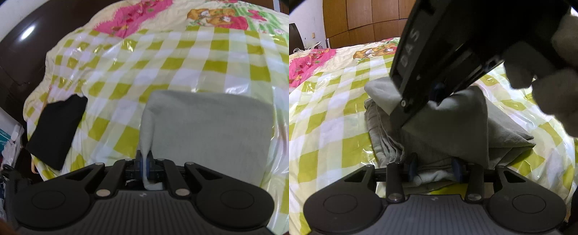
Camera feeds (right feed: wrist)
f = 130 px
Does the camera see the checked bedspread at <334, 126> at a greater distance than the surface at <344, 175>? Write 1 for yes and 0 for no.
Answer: 1
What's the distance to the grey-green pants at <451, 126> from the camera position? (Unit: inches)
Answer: Around 4.8 in.
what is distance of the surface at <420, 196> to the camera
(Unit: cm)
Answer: Around 6.1 cm.
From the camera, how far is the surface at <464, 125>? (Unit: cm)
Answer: Around 11.9 cm.
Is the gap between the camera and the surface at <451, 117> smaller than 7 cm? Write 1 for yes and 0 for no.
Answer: 0
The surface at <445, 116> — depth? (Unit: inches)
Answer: Around 4.7 in.
